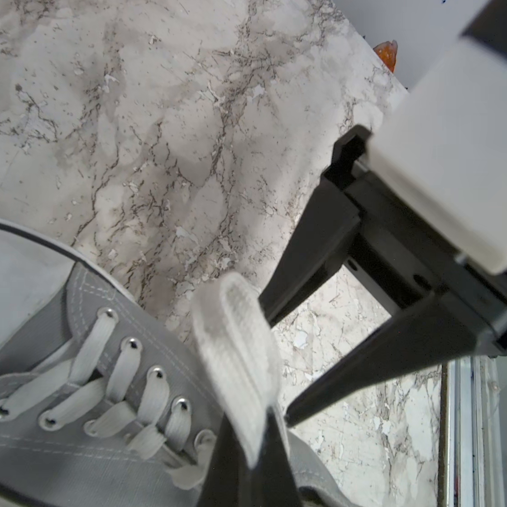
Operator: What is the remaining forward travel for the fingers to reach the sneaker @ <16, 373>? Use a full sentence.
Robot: Counting only the direction the gripper points, the sneaker @ <16, 373> is ahead of the jaw tips by 2 centimetres.
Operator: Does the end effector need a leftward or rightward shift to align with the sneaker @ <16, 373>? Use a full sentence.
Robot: With respect to the fingers, the sneaker @ <16, 373> is located on the left.
